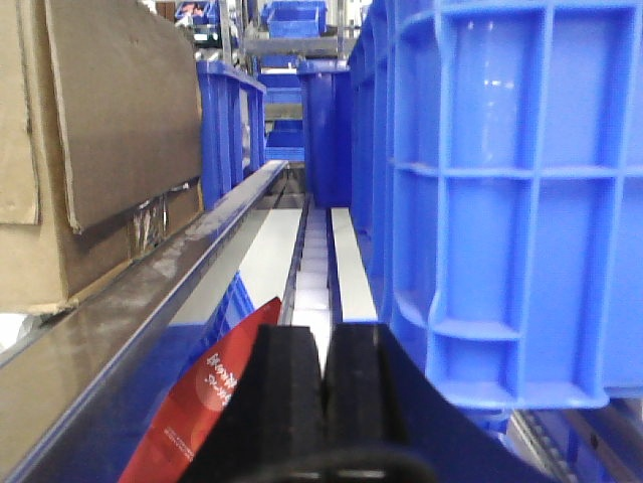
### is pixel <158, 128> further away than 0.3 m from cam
yes

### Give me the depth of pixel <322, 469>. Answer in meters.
roughly 0.06 m

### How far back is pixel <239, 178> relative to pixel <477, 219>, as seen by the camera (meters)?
roughly 0.49 m

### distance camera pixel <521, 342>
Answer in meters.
roughly 0.18 m

